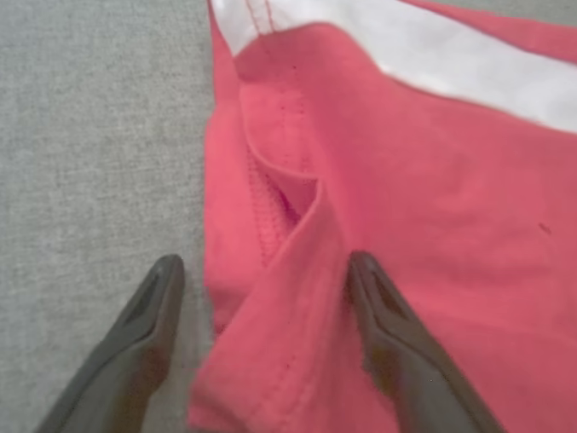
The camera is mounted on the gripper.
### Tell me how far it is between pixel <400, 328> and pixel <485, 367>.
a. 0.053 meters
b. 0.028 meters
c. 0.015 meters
b

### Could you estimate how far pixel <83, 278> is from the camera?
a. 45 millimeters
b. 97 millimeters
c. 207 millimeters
b

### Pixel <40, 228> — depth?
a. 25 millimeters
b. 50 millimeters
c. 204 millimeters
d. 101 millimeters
d

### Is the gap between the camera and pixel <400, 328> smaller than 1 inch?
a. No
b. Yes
a

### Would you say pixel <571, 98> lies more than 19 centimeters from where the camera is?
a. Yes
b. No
b

